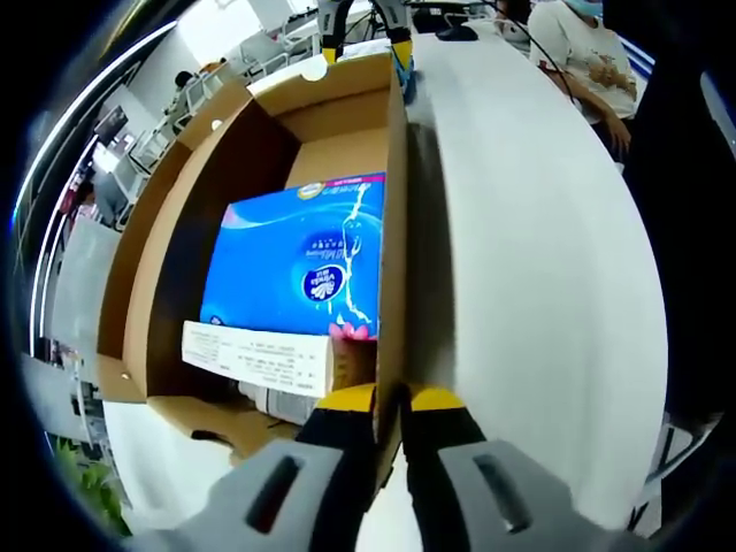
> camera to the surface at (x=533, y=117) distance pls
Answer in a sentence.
The surface at (x=533, y=117) appears at a camera distance of 0.204 m.
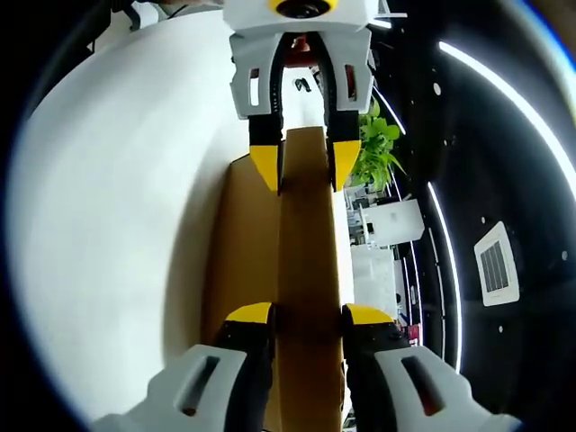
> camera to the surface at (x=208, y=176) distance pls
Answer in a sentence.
The surface at (x=208, y=176) appears at a camera distance of 0.201 m.
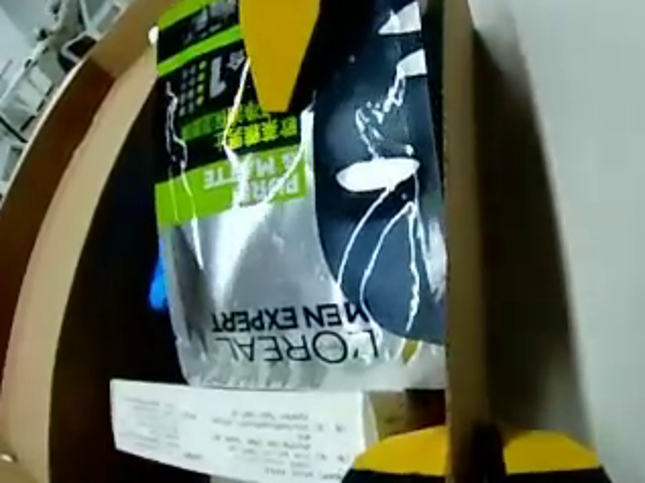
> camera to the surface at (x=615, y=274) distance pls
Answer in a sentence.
The surface at (x=615, y=274) appears at a camera distance of 0.144 m.
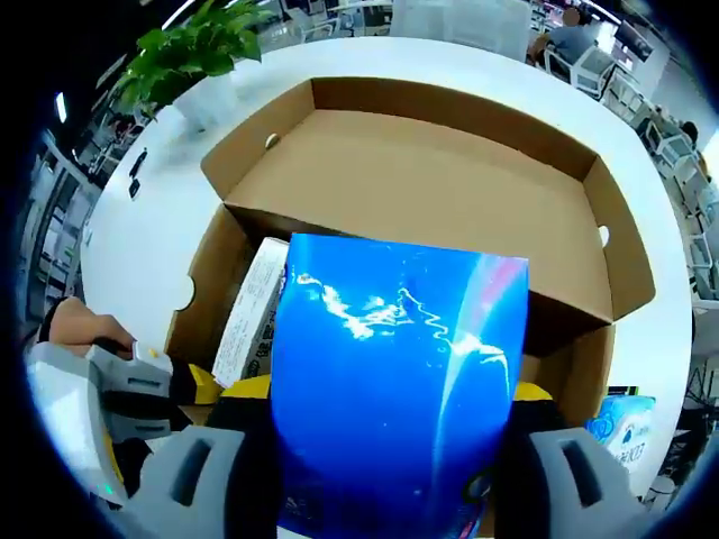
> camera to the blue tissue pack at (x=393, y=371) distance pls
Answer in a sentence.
The blue tissue pack at (x=393, y=371) appears at a camera distance of 0.065 m.
